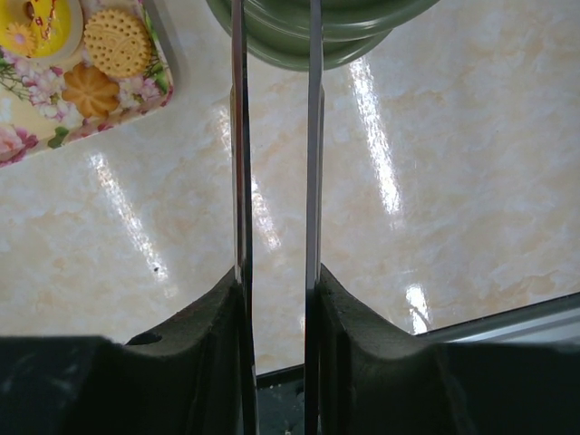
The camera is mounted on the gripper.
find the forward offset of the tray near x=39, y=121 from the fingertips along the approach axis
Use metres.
0.18
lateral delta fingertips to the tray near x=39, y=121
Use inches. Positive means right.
-8
